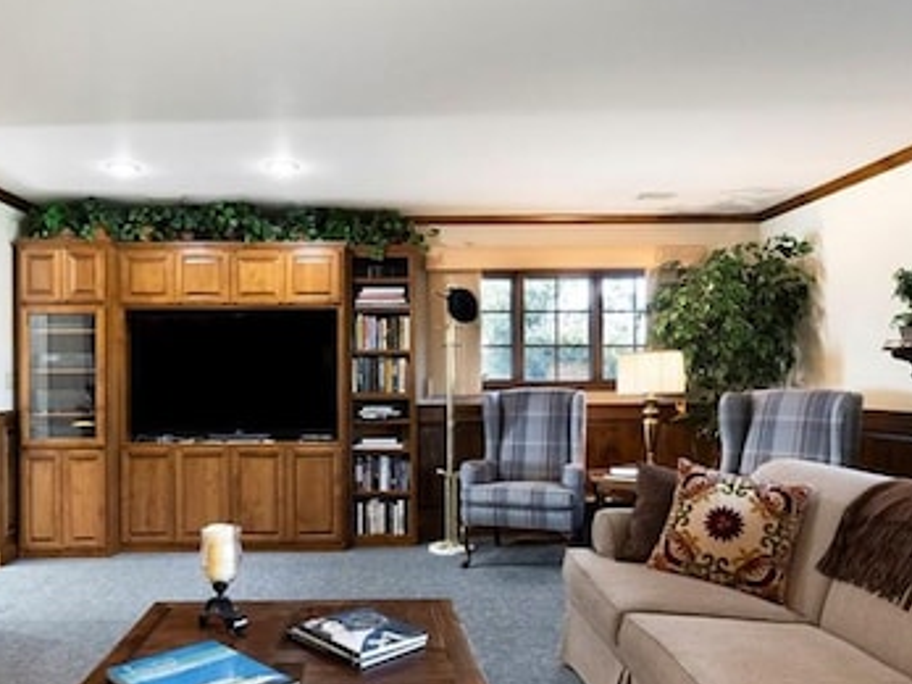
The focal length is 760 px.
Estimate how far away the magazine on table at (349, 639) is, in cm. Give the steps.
Endpoints: (287, 631), (428, 640)
Physical size ≈ 35.9 cm
Size in the image = √((428 − 287)² + (640 − 631)²) = 141 px
Depth = focal length × physical size ÷ size in the image = 760 × 35.9 ÷ 141 = 193.5 cm
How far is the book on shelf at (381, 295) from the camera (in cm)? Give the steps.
Endpoints: (356, 295), (407, 295)
Physical size ≈ 34.8 cm
Size in the image = 407 − 356 = 51 px
Depth = focal length × physical size ÷ size in the image = 760 × 34.8 ÷ 51 = 518.6 cm
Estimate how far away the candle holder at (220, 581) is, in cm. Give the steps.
Endpoints: (224, 522), (224, 630)
Physical size ≈ 28.4 cm
Size in the image = 630 − 522 = 108 px
Depth = focal length × physical size ÷ size in the image = 760 × 28.4 ÷ 108 = 199.9 cm
